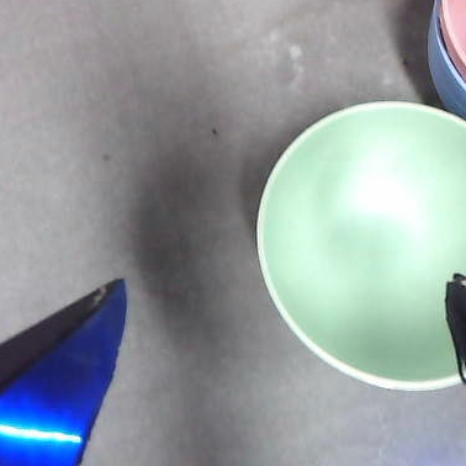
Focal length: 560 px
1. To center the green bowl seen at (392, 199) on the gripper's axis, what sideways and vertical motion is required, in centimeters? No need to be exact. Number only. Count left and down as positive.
(-7, 7)
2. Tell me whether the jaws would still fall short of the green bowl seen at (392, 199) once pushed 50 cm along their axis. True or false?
False
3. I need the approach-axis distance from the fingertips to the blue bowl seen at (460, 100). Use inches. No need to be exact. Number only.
8
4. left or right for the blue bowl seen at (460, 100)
right
